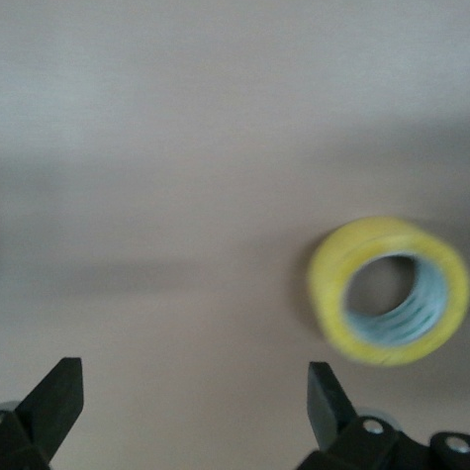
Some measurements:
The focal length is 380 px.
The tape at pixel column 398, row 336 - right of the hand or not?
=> yes
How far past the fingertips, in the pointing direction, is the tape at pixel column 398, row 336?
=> The tape at pixel column 398, row 336 is 14.4 centimeters ahead.
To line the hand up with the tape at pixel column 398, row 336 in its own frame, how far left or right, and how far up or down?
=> It's 15.5 centimeters to the right and 3.2 centimeters down in the gripper's frame.
